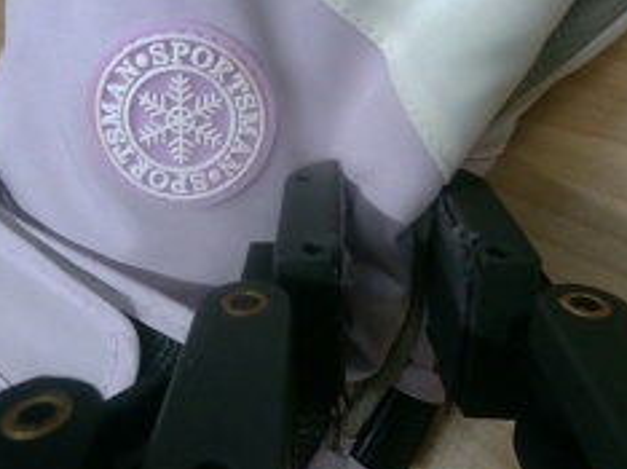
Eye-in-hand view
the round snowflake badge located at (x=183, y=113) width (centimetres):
2.9
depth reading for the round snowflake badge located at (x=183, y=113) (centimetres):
9.3
